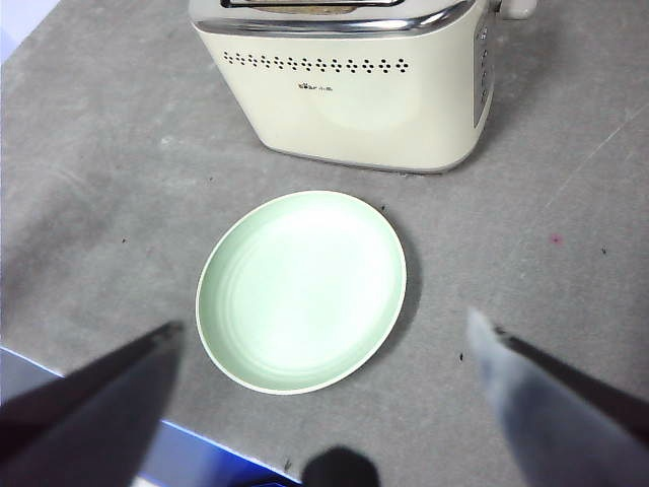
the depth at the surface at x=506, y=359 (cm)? 11 centimetres from the camera.
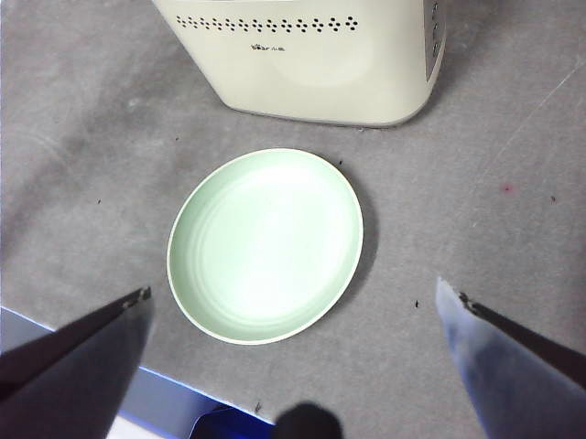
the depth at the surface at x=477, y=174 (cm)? 39 centimetres from the camera.
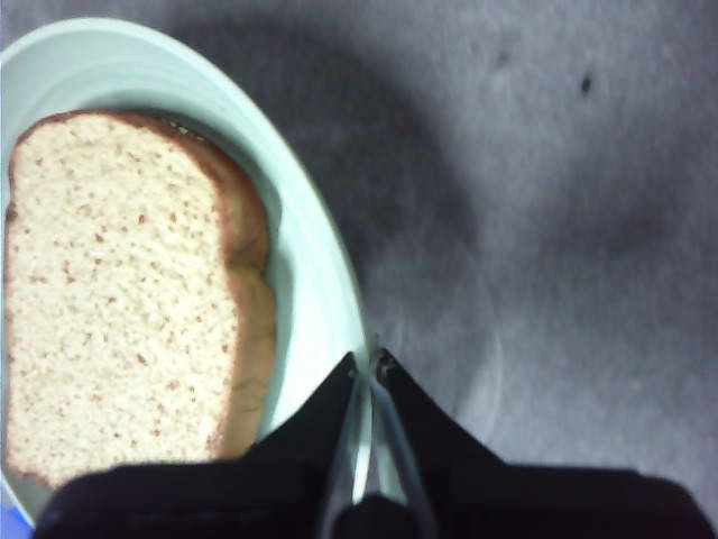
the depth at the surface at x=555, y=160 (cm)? 15 centimetres from the camera.
